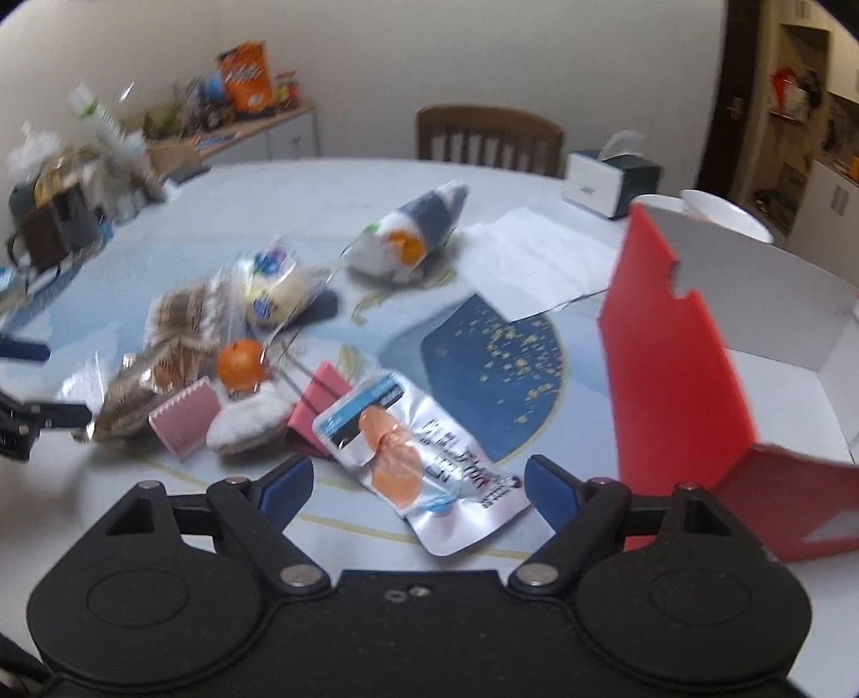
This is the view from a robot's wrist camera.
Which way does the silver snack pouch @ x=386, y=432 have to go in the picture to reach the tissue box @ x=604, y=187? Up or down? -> up
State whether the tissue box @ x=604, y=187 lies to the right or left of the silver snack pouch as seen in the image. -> right
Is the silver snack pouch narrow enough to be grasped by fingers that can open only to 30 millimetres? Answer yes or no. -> no
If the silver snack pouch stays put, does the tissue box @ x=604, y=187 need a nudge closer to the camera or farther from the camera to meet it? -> closer
